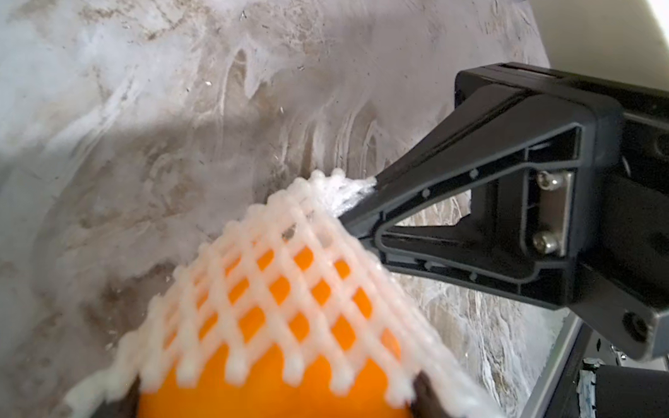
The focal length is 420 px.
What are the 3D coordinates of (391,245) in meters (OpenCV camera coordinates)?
(0.018, 0.011, 0.149)

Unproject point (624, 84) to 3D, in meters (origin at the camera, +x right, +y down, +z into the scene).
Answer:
(0.088, -0.037, 0.142)

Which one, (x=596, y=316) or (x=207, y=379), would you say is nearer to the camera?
(x=207, y=379)

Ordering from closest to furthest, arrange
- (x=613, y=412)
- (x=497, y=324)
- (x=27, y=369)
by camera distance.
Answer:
(x=27, y=369), (x=497, y=324), (x=613, y=412)

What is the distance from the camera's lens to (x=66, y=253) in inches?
4.64

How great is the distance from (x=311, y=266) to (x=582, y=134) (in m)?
0.087

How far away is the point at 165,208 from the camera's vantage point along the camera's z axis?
0.143 m

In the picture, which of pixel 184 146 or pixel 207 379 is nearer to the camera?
pixel 207 379

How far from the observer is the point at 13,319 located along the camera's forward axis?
4.21 inches

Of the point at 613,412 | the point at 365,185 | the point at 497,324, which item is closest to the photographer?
the point at 365,185

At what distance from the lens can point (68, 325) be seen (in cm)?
11.7

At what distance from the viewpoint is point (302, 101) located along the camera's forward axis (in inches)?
7.93

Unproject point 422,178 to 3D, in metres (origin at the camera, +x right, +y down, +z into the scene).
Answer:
(0.027, -0.010, 0.142)

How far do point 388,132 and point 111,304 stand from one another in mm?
175

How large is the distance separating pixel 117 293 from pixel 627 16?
166mm

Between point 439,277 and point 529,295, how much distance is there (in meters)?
0.029

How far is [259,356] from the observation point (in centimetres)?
8.0

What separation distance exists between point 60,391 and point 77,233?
0.041 metres

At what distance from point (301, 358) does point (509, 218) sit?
0.100 meters

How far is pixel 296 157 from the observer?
0.195 m

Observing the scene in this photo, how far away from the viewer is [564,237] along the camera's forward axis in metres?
0.147

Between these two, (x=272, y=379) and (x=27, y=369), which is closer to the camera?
(x=272, y=379)

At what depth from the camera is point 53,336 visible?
4.49 inches
